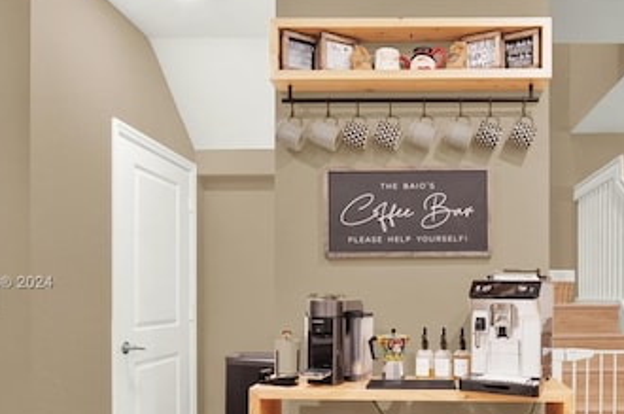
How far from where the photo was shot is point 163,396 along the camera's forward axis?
3.69 m

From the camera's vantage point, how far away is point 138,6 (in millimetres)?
3406

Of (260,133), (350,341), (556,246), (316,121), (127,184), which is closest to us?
(350,341)

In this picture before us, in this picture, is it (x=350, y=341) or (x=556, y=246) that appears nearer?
(x=350, y=341)

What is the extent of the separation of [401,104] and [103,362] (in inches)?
77.0

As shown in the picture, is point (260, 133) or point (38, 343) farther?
point (260, 133)

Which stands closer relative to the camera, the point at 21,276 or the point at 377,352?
the point at 377,352

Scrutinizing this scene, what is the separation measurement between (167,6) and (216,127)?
100 cm

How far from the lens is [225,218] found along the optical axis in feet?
14.2

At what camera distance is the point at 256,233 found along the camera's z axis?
4.29 meters

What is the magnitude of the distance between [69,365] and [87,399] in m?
0.23

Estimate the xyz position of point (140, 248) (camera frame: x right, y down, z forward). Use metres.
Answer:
(-0.94, 0.25, 3.55)

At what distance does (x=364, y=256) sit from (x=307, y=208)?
0.30m

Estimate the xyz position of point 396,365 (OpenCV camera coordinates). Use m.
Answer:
(0.30, 0.56, 2.01)

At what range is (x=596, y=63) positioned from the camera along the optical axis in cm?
471

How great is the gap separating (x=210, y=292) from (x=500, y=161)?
2.60m

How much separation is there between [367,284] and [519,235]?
64 centimetres

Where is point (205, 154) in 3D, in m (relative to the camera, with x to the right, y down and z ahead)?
(-0.70, -0.34, 4.32)

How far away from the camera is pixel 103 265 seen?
314 cm

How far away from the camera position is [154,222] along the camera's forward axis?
3725 mm

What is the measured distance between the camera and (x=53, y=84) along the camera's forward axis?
2.86 meters

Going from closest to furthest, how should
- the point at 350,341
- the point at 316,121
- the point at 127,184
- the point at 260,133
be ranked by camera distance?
1. the point at 350,341
2. the point at 316,121
3. the point at 127,184
4. the point at 260,133

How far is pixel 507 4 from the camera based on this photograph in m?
2.38
